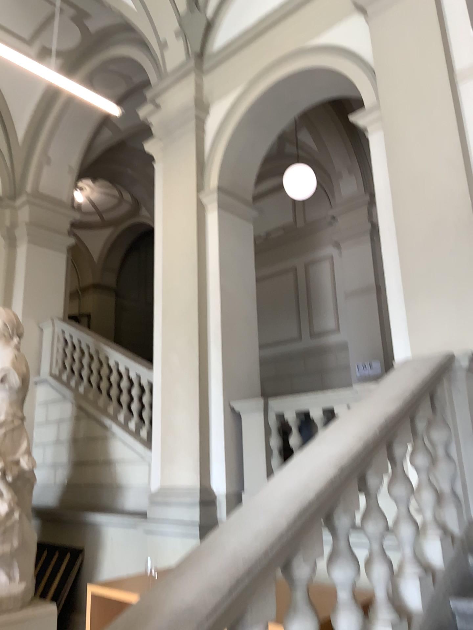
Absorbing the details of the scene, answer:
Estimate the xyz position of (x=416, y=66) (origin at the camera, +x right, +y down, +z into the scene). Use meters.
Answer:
(1.37, -1.83, 3.97)

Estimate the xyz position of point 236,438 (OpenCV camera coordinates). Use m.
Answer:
(0.01, 1.21, 4.91)

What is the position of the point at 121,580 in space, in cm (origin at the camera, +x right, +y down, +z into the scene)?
(-70, 167, 321)

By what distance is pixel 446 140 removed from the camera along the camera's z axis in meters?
3.71

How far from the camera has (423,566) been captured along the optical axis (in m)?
2.35

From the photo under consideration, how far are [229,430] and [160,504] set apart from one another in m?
0.91

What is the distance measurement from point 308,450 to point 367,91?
345 centimetres

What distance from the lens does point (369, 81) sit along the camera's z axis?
14.4ft

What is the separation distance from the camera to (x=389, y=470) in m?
2.38

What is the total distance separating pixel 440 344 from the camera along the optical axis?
3.46 metres

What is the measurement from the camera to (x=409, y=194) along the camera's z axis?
3.84 metres

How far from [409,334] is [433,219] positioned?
0.82 m

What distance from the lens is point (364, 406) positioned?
2352 millimetres

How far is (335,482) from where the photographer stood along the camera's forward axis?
2025 millimetres

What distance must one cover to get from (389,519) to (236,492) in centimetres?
265

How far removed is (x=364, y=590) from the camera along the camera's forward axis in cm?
290

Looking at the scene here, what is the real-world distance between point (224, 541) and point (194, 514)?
3.26m
